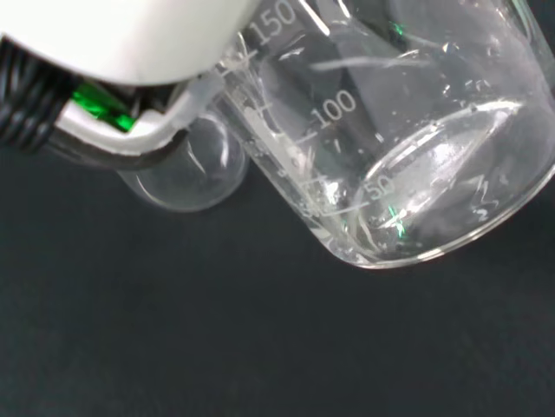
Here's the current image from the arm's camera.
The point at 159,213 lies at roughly 25 cm from the camera.
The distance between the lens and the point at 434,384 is 22 cm.
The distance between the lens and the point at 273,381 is 22 cm.
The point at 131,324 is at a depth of 23 cm.
